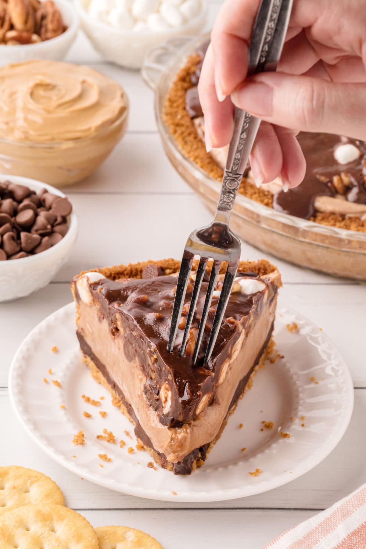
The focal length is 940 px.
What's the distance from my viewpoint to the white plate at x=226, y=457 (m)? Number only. 0.426
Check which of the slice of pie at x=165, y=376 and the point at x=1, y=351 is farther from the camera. point at x=1, y=351
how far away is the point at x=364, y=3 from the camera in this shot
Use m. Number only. 0.376
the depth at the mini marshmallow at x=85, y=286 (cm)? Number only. 45.2
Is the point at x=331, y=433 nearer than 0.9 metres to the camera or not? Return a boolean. true
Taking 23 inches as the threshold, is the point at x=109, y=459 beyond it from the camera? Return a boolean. false
